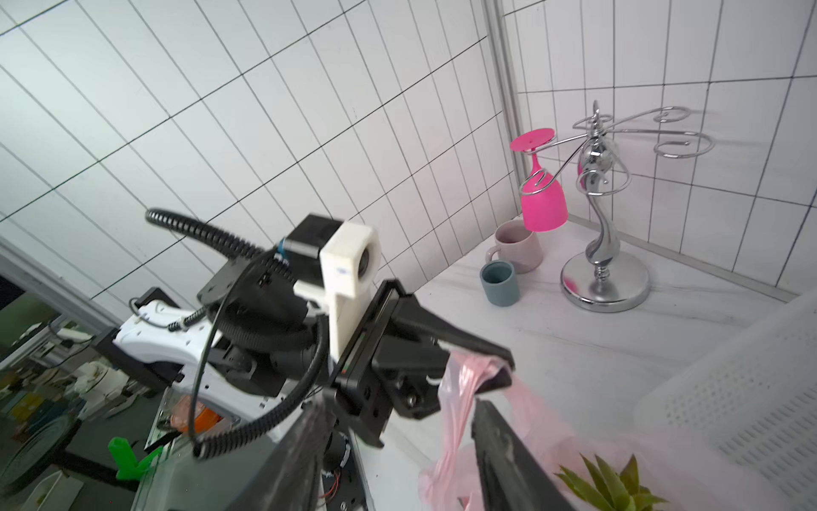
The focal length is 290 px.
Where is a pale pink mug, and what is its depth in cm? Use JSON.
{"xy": [517, 245], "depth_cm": 64.7}
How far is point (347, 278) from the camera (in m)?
0.152
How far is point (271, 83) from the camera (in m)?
0.526
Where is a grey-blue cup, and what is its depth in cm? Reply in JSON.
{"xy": [498, 274], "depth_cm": 65.1}
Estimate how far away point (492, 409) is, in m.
0.087
